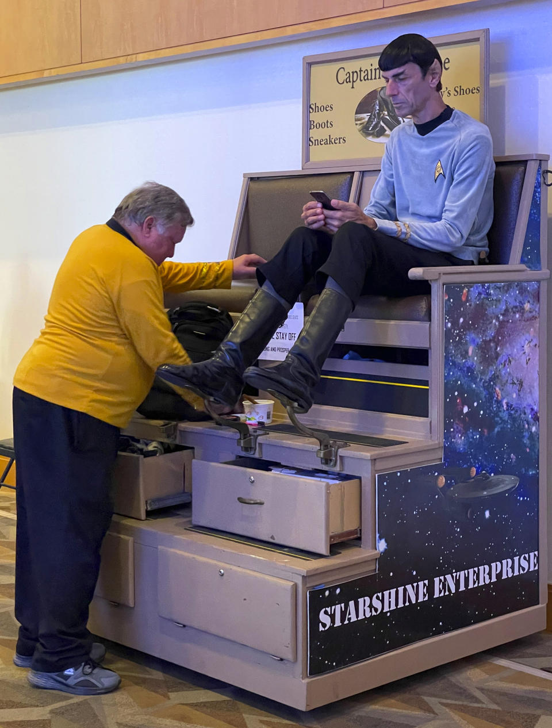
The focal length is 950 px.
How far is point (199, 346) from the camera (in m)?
2.91
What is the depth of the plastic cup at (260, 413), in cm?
275.8
